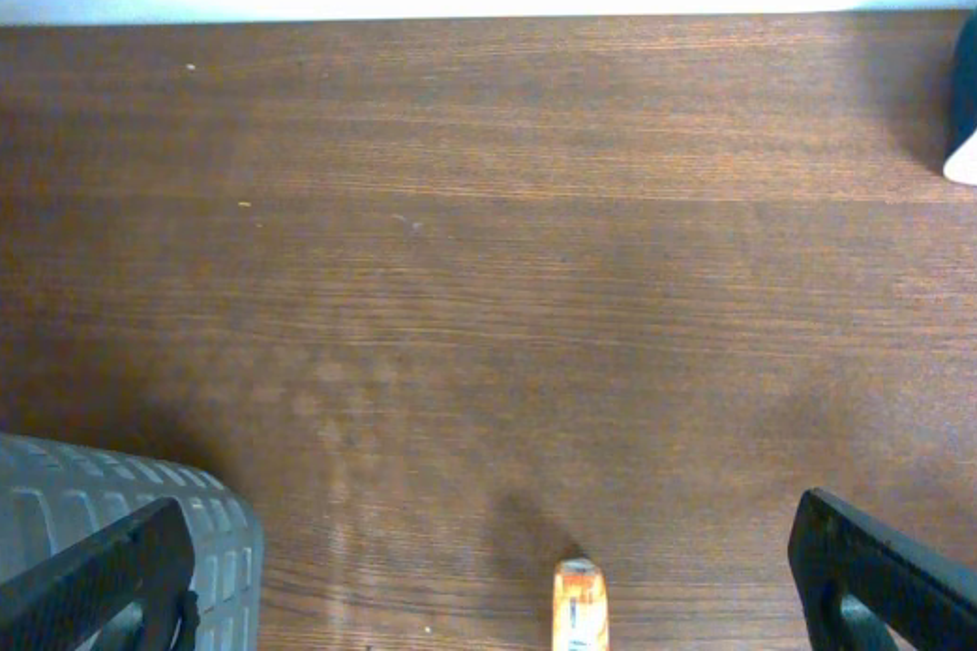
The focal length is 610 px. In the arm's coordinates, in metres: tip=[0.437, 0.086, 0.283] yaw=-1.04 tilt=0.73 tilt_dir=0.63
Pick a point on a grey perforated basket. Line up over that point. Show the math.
Grey perforated basket: at (2, 494)
Going straight down, the gripper lands at: (533, 495)
Gap right in the picture ≈ -0.150 m
Gap up in the picture ≈ 0.002 m
Picture right, in the arm's axes = (cos(yaw), sin(yaw)) = (cos(-1.04), sin(-1.04)) = (0.506, -0.862)
Picture up, in the arm's axes = (-sin(yaw), cos(yaw)) = (0.862, 0.506)
Move = gap right * picture right + gap up * picture up = -0.150 * (0.506, -0.862) + 0.002 * (0.862, 0.506) = (-0.074, 0.130) m
Target = tip + move = (0.437, 0.086) + (-0.074, 0.130) = (0.363, 0.216) m
Length of the move = sqrt((-0.074)^2 + 0.130^2) = 0.150 m
Already lined up (within 0.02 m)? 0.150 >= 0.02, so no
